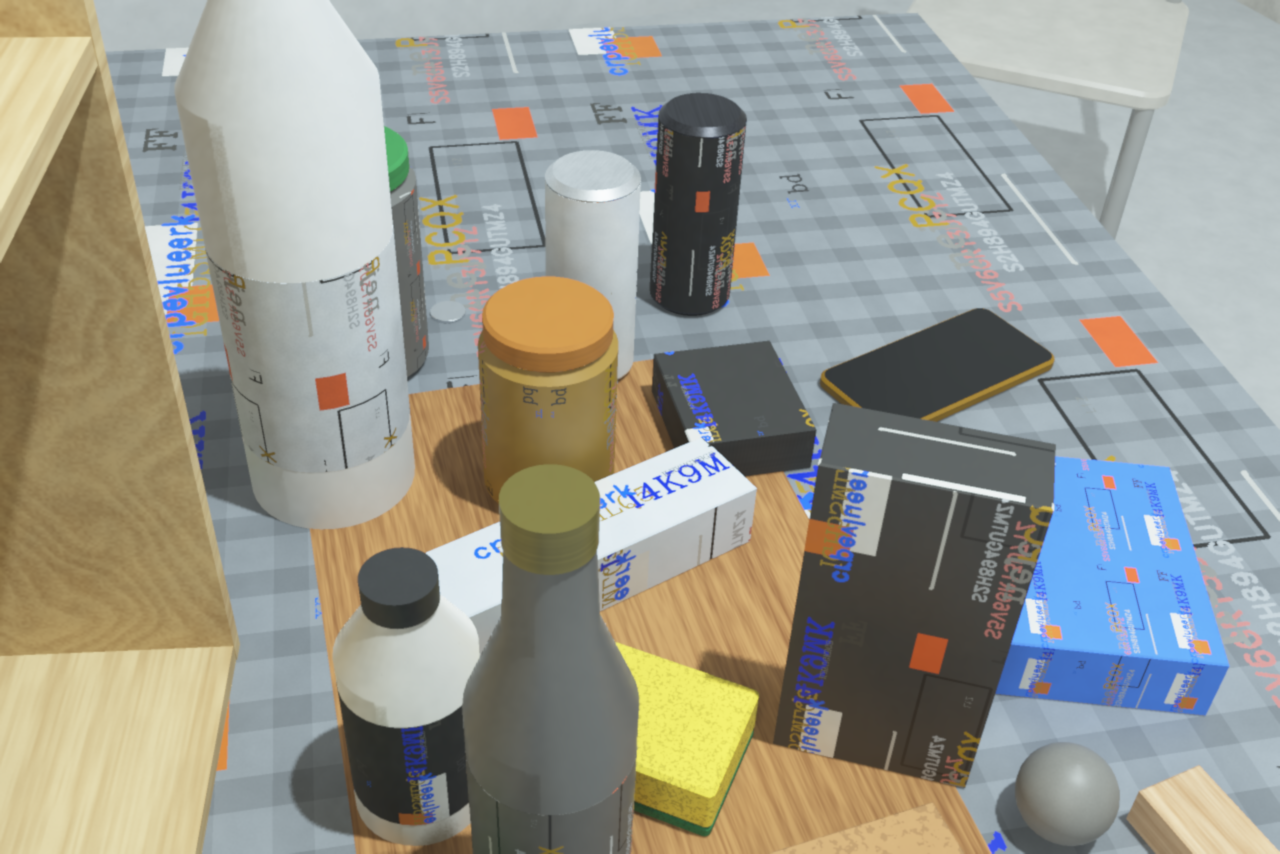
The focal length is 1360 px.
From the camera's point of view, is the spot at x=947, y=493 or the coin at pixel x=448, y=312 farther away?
coin at pixel x=448, y=312

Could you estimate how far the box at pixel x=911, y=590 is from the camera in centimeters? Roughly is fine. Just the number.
54

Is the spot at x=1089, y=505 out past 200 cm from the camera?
No.

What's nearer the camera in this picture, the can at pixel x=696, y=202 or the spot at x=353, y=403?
spot at x=353, y=403

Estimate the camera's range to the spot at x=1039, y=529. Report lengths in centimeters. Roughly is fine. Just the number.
50

